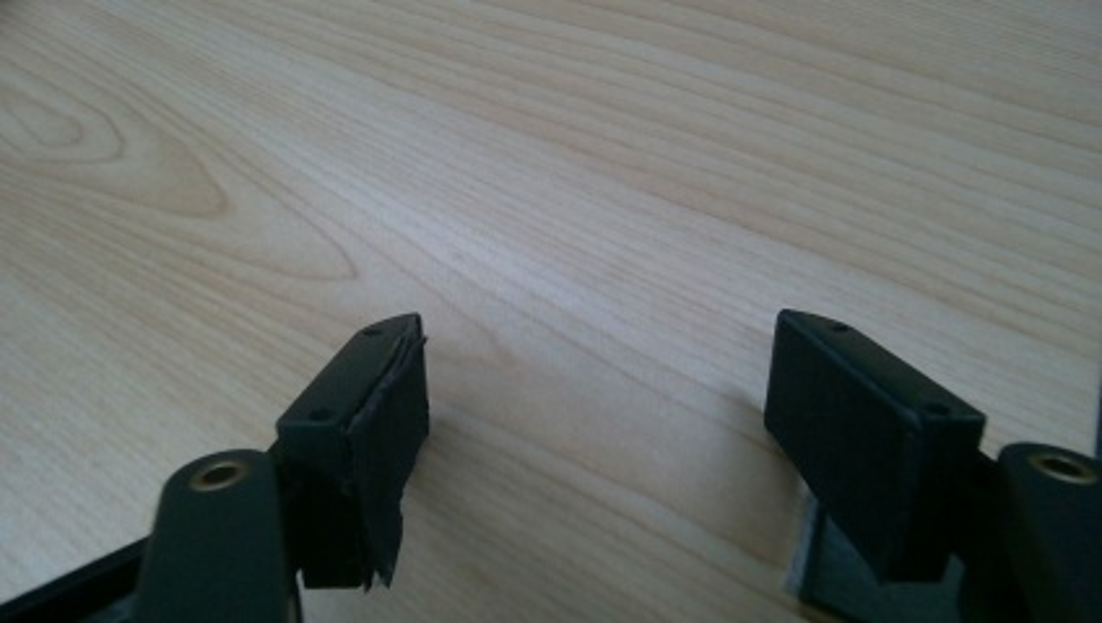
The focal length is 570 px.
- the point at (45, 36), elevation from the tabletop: 0 millimetres
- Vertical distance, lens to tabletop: 116 millimetres
